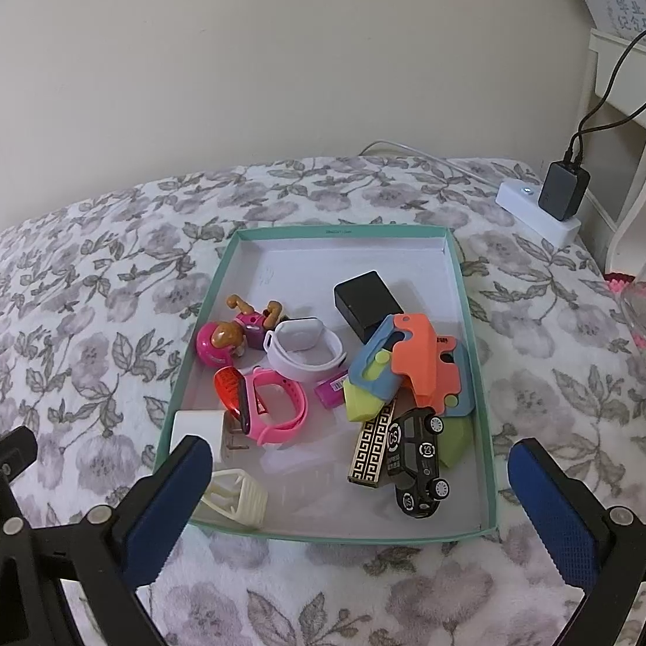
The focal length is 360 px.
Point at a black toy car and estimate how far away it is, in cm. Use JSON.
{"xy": [420, 489], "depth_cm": 20.0}
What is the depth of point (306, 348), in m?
0.298
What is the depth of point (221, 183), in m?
0.505
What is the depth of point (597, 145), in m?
0.496
